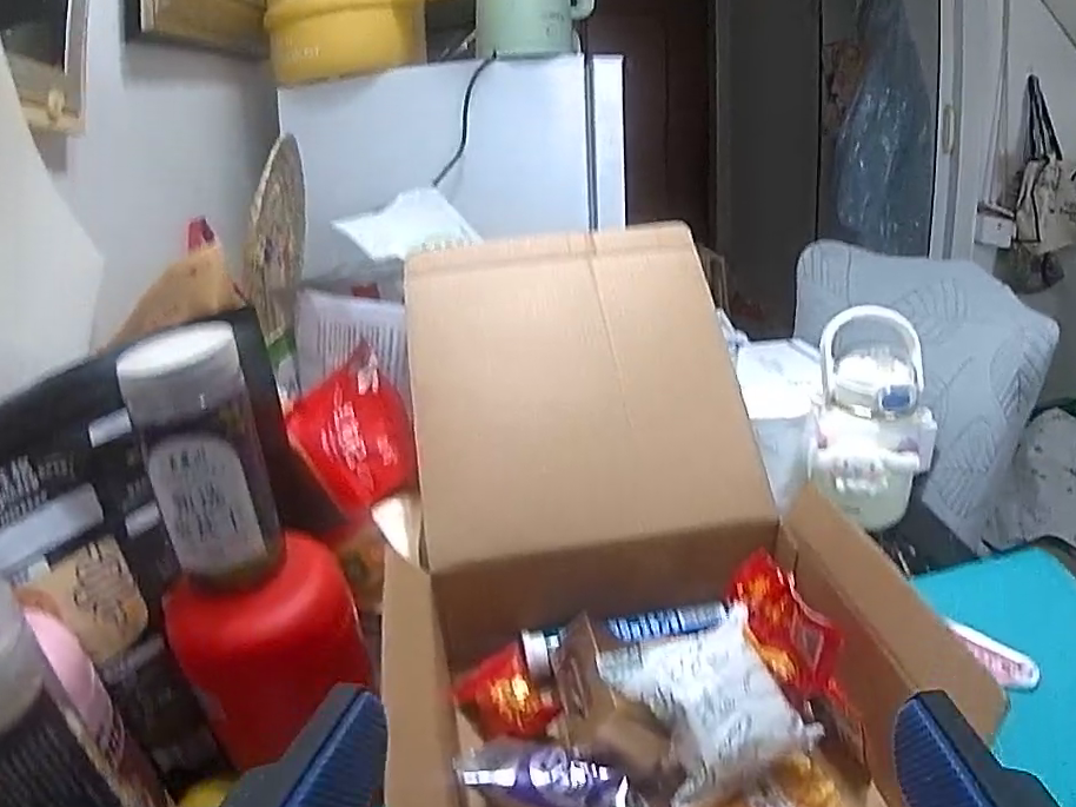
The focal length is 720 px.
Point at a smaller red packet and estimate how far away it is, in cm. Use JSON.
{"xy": [495, 693], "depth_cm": 41.8}
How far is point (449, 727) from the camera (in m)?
0.359
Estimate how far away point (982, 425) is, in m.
0.682
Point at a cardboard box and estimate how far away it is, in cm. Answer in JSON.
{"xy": [579, 422], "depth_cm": 47.7}
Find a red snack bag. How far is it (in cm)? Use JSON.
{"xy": [351, 427], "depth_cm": 54.6}
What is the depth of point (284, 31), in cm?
76.4
